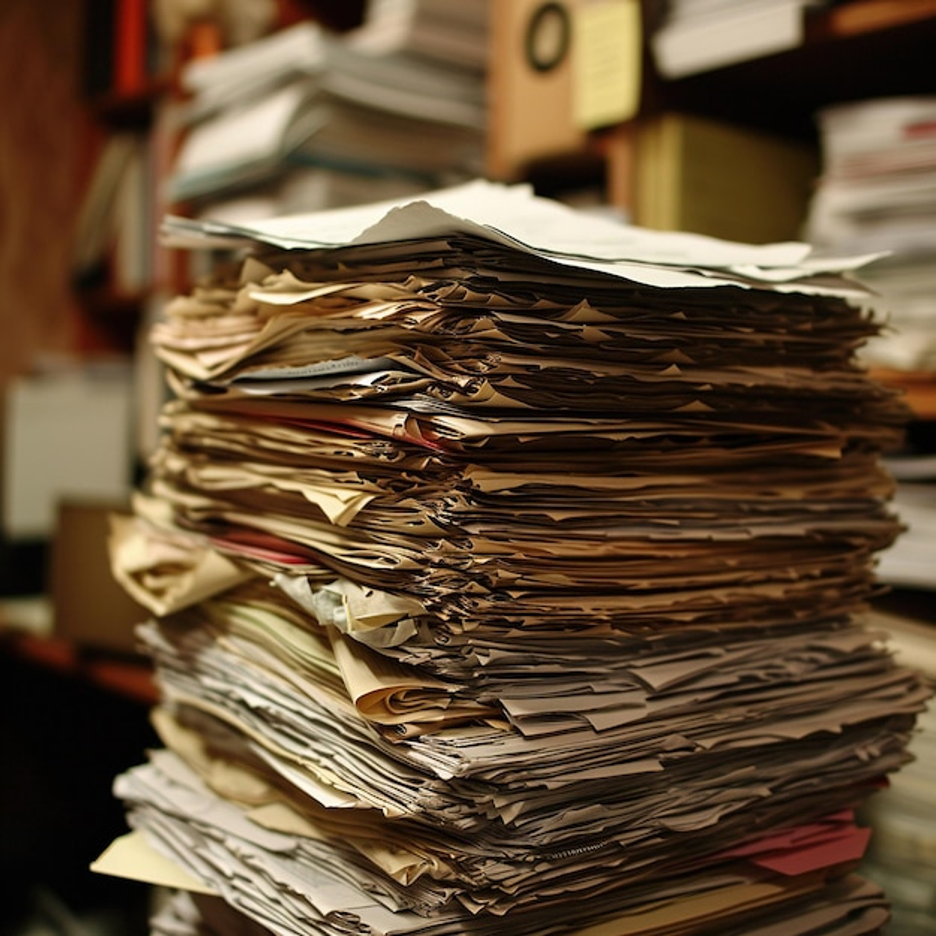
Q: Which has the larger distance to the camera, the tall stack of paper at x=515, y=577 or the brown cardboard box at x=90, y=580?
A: brown cardboard box
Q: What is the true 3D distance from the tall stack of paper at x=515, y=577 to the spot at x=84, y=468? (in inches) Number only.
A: 45.4
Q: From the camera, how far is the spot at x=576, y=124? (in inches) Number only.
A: 41.9
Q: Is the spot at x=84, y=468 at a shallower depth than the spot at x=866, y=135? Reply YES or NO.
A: NO
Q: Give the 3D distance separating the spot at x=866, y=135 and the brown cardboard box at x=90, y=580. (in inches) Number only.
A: 31.5
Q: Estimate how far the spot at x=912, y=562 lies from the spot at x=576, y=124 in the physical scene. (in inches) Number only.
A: 14.7
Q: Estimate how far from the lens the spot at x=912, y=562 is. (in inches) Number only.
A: 36.5
